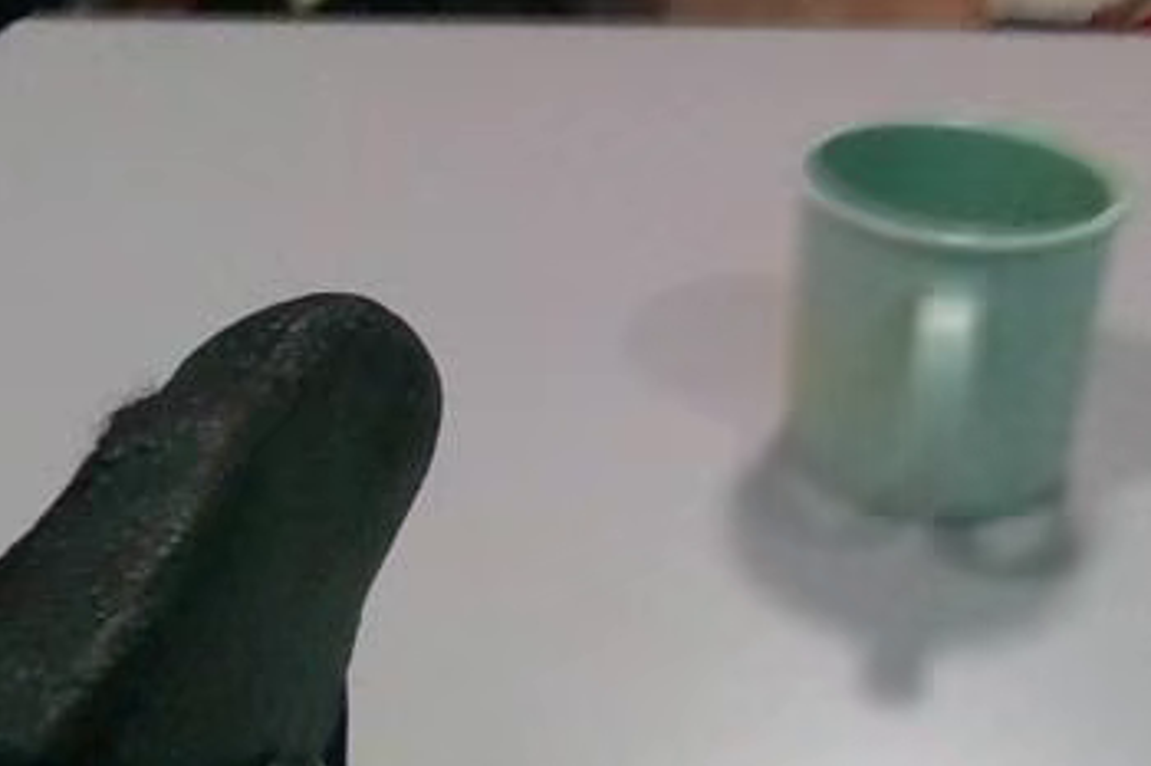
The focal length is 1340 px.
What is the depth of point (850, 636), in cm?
29.6
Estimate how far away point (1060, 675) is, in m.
0.288
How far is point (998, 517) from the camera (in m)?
0.333
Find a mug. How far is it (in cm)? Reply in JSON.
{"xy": [952, 317], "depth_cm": 30.1}
